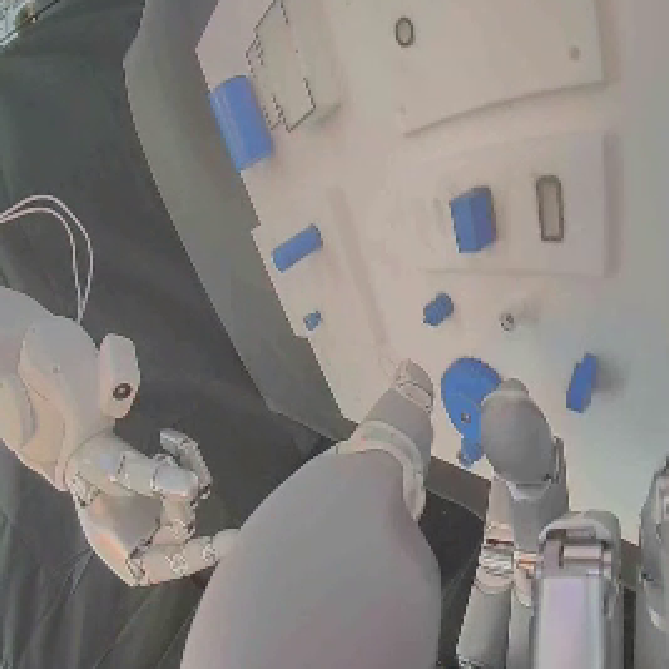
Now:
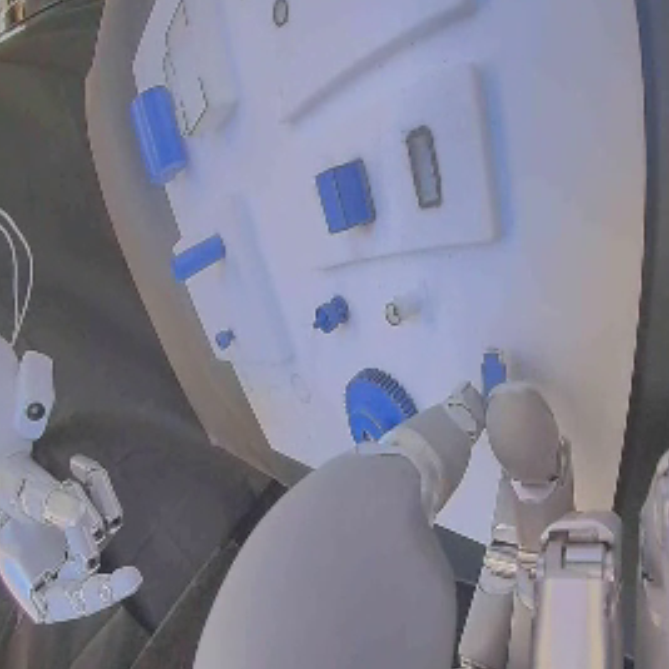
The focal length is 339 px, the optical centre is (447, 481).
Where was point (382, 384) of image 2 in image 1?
[481, 372]
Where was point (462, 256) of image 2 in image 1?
[572, 282]
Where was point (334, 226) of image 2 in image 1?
[465, 247]
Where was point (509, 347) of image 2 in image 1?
[606, 357]
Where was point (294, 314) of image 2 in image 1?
[392, 305]
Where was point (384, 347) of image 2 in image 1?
[488, 343]
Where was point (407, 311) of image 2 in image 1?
[518, 320]
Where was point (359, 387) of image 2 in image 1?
[456, 372]
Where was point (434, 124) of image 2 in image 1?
[564, 175]
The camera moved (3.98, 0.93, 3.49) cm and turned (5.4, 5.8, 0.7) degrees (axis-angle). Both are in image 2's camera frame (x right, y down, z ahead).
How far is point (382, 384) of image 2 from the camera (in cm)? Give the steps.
Same point in image 1: (481, 372)
Lens distortion: too large to triangulate
Depth by eye ≈ 19.3 cm
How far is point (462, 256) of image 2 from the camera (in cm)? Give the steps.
Same point in image 1: (572, 282)
Lens distortion: too large to triangulate
Depth by eye ≈ 13.0 cm
